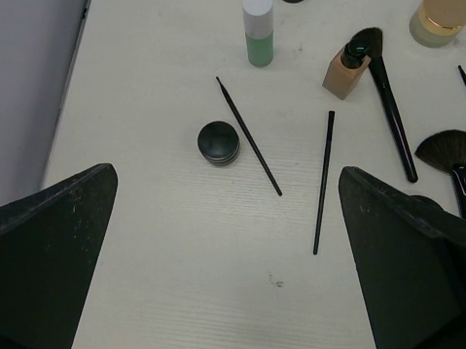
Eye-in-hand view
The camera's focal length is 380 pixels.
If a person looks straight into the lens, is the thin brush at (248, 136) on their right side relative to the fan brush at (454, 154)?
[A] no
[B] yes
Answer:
B
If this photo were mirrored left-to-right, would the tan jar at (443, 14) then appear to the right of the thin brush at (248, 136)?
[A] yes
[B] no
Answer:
B
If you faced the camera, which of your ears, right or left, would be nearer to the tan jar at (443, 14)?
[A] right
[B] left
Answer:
B
